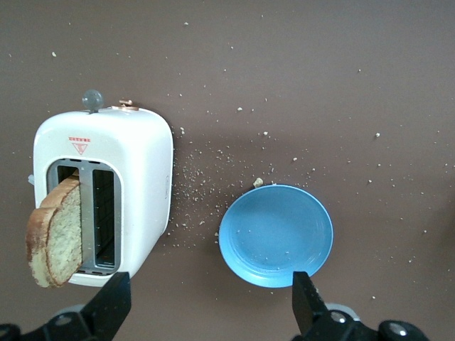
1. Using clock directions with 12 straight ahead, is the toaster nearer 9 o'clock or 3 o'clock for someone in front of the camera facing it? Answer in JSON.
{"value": "3 o'clock"}
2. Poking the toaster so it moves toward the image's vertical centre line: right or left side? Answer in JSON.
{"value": "left"}
